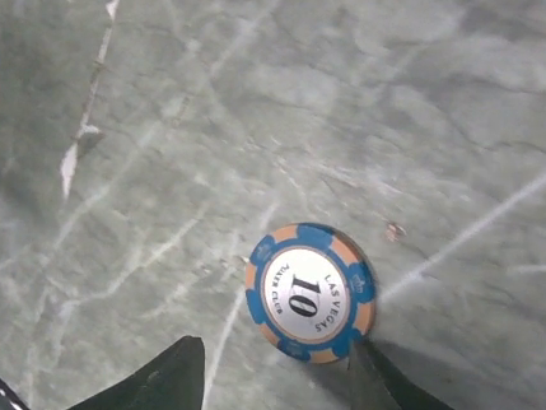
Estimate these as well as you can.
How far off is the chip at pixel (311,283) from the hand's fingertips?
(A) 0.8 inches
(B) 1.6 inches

(A) 0.8 inches

